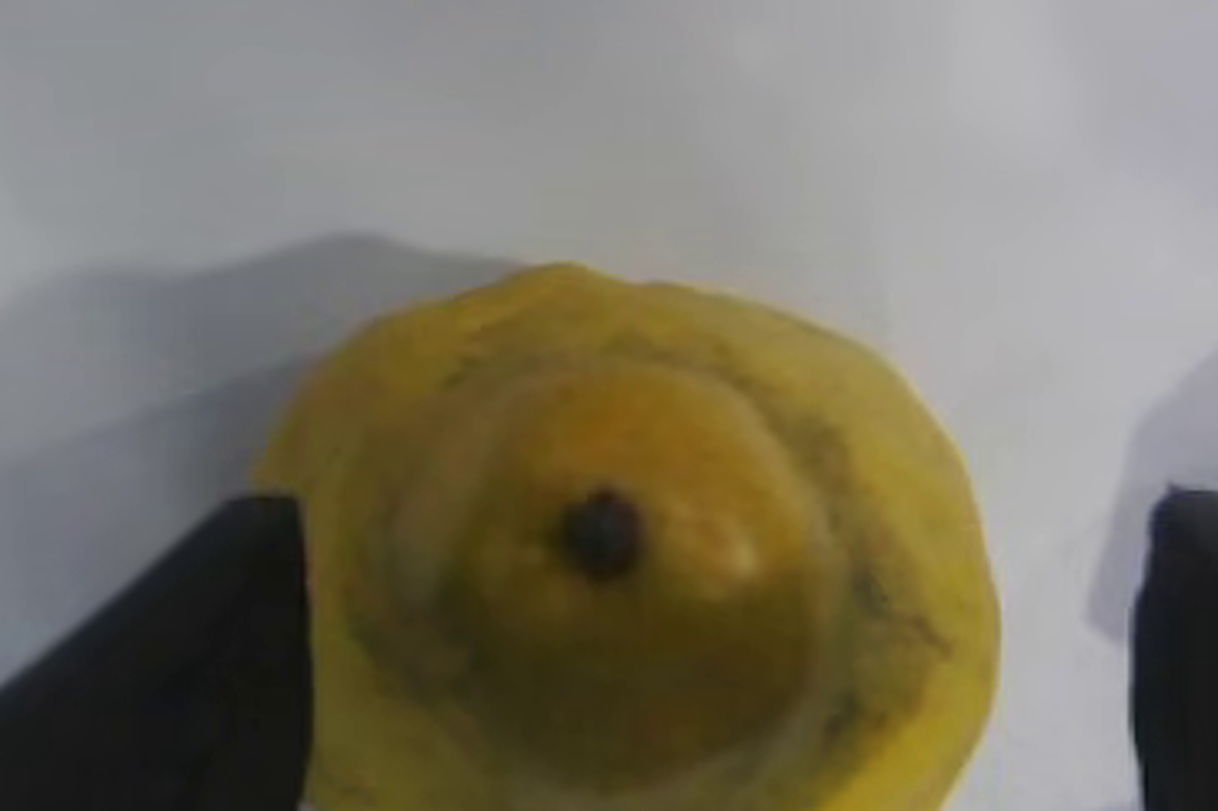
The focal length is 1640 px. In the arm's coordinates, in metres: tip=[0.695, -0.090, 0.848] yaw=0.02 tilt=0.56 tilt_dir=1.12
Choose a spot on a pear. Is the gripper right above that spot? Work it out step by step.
Pear: at (632, 639)
Where the gripper would land: (726, 609)
Error right in the picture: about -0.008 m
Error up in the picture: about -0.001 m
Picture right, in the arm's axes = (cos(yaw), sin(yaw)) = (cos(0.02), sin(0.02)) = (1.000, 0.020)
Picture up, in the arm's axes = (-sin(yaw), cos(yaw)) = (-0.020, 1.000)
Move = error right * picture right + error up * picture up = -0.008 * (1.000, 0.020) + (-0.001) * (-0.020, 1.000) = (-0.008, -0.001) m
Goal = tip + move = (0.695, -0.090) + (-0.008, -0.001) = (0.687, -0.091) m
Length of the move = sqrt((-0.008)^2 + (-0.001)^2) = 0.008 m
Lined up (within 0.02 m)? 0.008 < 0.02, so yes
